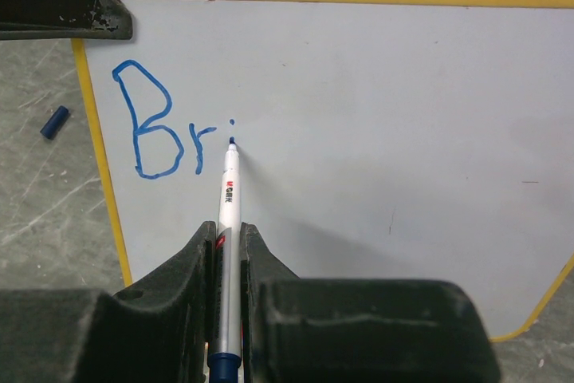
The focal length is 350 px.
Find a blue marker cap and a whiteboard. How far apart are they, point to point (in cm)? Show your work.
Blue marker cap: at (56, 121), depth ≈ 39.7 cm
Whiteboard: at (399, 105), depth ≈ 19.9 cm
Difference across the image ≈ 30.9 cm
Depth difference = 39.7 − 19.9 = 19.8 cm
Distance = √(difference across the image² + depth difference²) = √(30.9² + 19.8²) = 36.7 cm
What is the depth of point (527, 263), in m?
0.268
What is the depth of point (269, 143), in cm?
20.9
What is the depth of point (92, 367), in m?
0.039
